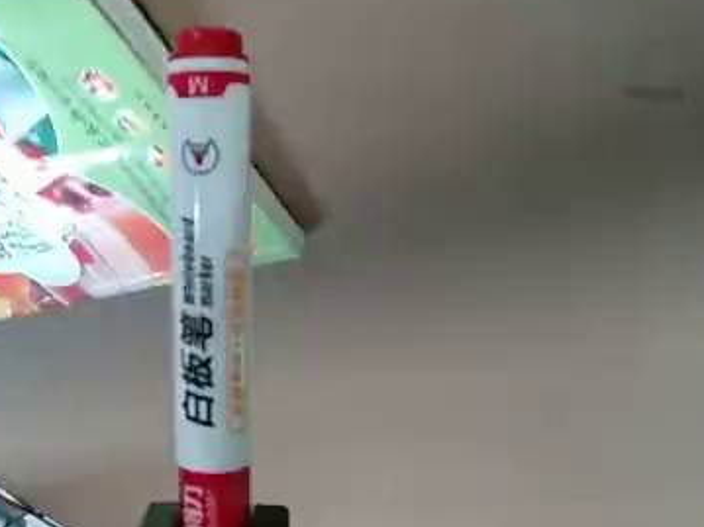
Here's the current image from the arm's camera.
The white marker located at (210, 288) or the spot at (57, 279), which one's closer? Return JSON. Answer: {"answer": "white marker located at (210, 288)"}
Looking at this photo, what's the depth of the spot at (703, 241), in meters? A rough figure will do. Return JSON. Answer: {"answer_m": 0.33}
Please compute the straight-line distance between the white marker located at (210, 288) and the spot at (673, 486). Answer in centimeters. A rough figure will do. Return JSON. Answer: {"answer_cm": 43}
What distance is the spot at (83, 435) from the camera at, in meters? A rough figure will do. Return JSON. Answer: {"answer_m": 0.60}
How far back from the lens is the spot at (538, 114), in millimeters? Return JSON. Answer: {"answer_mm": 296}
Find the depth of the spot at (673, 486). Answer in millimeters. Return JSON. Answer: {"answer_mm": 469}
